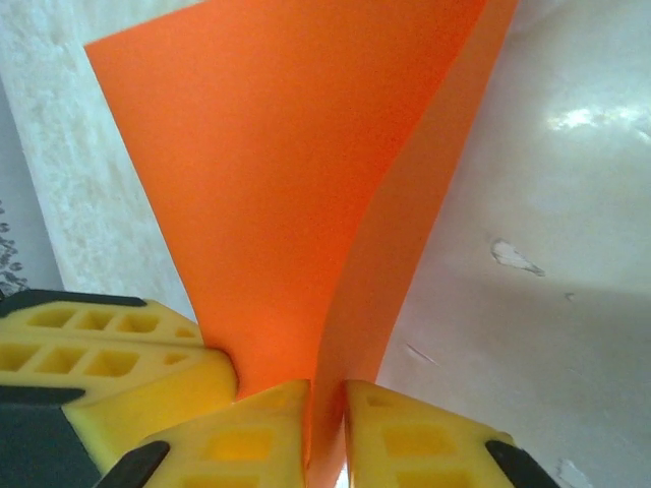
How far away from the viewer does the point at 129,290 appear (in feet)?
1.06

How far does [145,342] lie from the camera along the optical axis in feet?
0.36

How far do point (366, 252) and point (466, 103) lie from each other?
0.04 meters

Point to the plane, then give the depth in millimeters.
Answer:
(295, 183), 95 millimeters

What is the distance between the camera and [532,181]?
8.2 centimetres

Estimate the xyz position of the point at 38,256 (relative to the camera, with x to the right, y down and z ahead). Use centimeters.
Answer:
(-42.5, 1.2, 58.5)

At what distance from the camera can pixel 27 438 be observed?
0.275ft

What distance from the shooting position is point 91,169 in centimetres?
31.2

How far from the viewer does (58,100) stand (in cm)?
32.7

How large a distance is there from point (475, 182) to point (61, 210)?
47.8cm

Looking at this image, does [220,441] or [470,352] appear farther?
[470,352]

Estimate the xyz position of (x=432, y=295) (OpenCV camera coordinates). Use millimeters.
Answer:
(29, 13, 108)

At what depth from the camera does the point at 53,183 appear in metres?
0.43

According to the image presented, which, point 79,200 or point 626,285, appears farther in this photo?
point 79,200

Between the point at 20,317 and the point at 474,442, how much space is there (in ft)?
0.39

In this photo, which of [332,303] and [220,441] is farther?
[332,303]

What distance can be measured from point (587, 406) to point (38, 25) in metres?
0.42

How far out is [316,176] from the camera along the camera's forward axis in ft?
0.31
